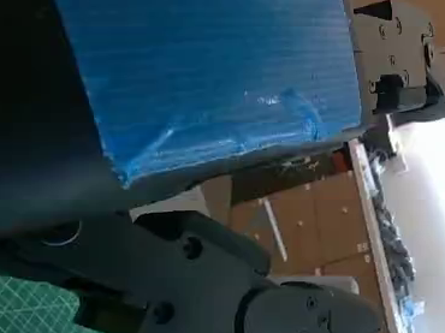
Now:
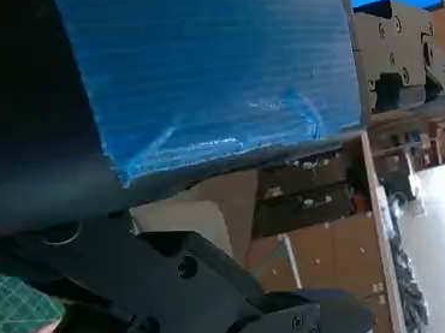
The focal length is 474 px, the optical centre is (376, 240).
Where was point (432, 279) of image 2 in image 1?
[415, 235]
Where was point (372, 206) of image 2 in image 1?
[352, 165]
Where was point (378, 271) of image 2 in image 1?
[361, 230]
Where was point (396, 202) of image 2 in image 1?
[376, 159]
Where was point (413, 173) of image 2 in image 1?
[392, 129]
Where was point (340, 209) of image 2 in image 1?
[320, 170]
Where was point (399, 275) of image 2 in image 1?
[384, 234]
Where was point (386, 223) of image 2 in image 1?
[368, 181]
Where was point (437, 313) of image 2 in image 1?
[421, 267]
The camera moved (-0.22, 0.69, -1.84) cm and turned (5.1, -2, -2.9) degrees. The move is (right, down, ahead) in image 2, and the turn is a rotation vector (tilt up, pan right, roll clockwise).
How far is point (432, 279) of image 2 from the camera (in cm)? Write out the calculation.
Same point in image 1: (415, 235)
Lens distortion: small
Corrected for the turn = (415, 235) rotated by (-5.1, 2, 2.9) degrees = (431, 280)
Shift in x = 431 − 432 = -1 px, too small to triangulate
Estimated depth ≈ 285.9 cm
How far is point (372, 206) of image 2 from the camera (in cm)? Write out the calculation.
Same point in image 1: (352, 165)
Lens distortion: small
Corrected for the turn = (352, 165) rotated by (-5.1, 2, 2.9) degrees = (371, 207)
Shift in x = 371 − 372 = -1 px, too small to triangulate
Estimated depth ≈ 298.7 cm
